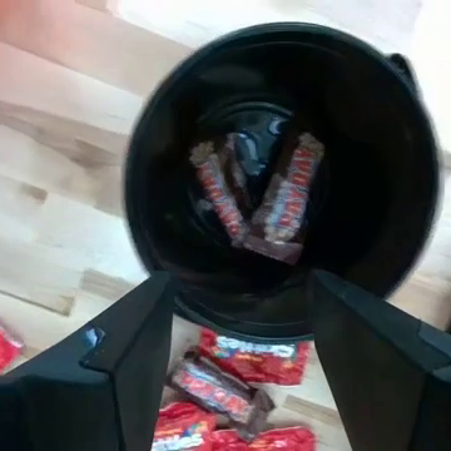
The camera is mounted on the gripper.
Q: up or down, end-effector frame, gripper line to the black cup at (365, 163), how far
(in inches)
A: 0.2 inches up
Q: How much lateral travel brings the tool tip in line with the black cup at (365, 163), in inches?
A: 3.1 inches to the right
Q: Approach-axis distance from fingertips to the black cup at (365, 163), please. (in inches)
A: about 5.6 inches
